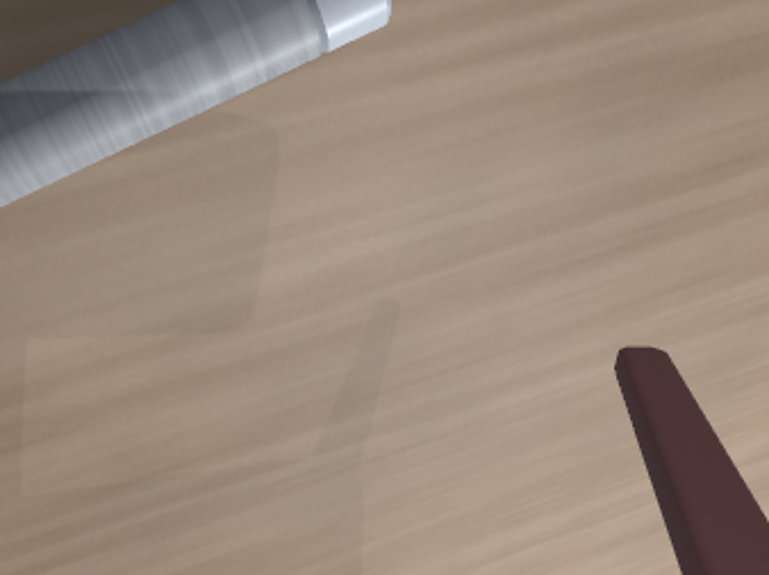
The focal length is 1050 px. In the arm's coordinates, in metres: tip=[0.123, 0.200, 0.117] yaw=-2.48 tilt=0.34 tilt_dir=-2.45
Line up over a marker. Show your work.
Marker: pixel (42, 126)
Where the gripper would land: (79, 126)
Offset right in the picture ≈ -0.006 m
Offset up in the picture ≈ 0.010 m
Picture right, in the arm's axes = (cos(yaw), sin(yaw)) = (cos(-2.48), sin(-2.48)) = (-0.789, -0.614)
Picture up, in the arm's axes = (-sin(yaw), cos(yaw)) = (0.614, -0.789)
Move = offset right * picture right + offset up * picture up = -0.006 * (-0.789, -0.614) + 0.010 * (0.614, -0.789) = (0.011, -0.004) m
New position = tip + move = (0.123, 0.200) + (0.011, -0.004) = (0.134, 0.196) m
Length of the move = sqrt(0.011^2 + (-0.004)^2) = 0.012 m
Lined up before moving (within 0.02 m)? 0.012 < 0.02, so yes
